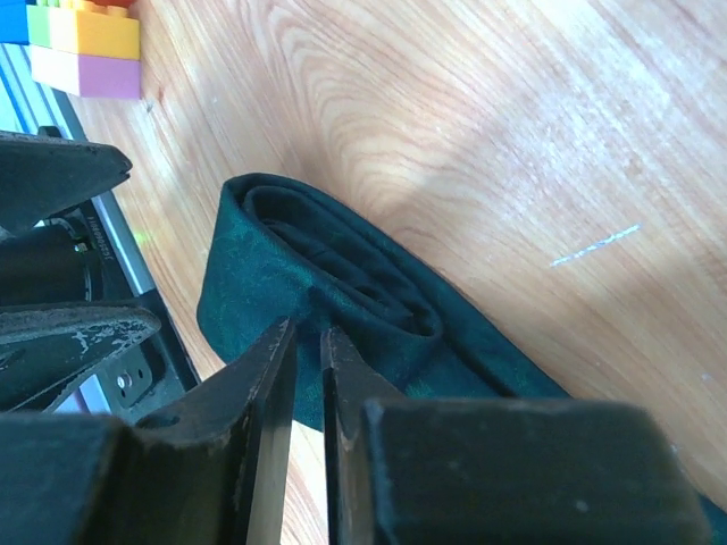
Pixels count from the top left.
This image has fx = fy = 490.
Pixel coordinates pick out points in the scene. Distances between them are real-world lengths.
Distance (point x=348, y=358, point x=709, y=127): 9 cm
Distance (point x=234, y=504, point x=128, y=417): 31 cm
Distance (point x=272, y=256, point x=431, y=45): 8 cm
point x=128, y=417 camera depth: 33 cm
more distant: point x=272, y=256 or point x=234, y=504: Point x=272, y=256
